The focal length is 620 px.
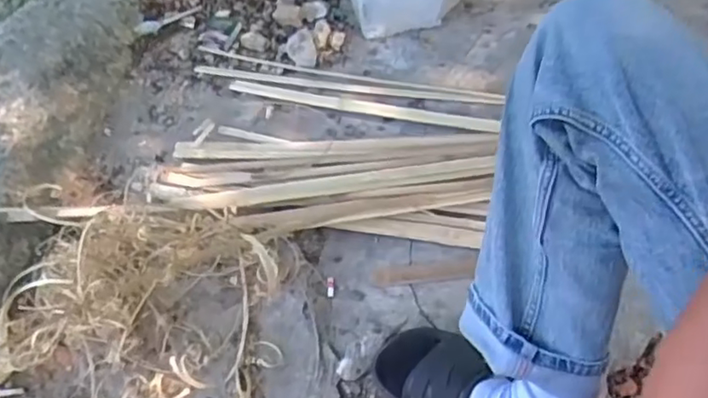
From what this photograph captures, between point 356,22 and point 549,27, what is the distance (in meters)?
0.861

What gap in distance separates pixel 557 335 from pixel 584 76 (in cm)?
25.7

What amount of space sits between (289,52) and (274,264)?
1.828 feet

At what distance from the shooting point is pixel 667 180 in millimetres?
450

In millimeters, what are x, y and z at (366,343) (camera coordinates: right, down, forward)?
(17, 190, 820)

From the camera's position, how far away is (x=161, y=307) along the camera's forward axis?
850 mm

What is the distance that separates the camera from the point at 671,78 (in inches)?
17.58

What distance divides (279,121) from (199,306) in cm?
40.7

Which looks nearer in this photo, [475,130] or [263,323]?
[263,323]

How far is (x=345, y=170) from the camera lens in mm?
1002

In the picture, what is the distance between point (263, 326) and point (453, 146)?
41.8 centimetres

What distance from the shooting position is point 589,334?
59.0 centimetres

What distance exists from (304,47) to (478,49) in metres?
0.350

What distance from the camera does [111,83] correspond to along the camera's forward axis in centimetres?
120.6

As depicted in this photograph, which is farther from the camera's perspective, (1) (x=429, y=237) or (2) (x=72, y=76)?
(2) (x=72, y=76)

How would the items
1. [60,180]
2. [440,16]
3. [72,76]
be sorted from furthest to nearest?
[440,16] → [72,76] → [60,180]

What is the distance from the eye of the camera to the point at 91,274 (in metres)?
0.822

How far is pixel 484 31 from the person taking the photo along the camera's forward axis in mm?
1261

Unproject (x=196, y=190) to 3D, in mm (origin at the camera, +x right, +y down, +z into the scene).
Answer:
(-257, -14, 1016)

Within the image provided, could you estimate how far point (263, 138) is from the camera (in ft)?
3.602

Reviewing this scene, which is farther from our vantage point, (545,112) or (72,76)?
(72,76)

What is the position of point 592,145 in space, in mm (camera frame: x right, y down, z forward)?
(186, -42, 482)

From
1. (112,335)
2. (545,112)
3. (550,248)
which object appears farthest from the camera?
(112,335)
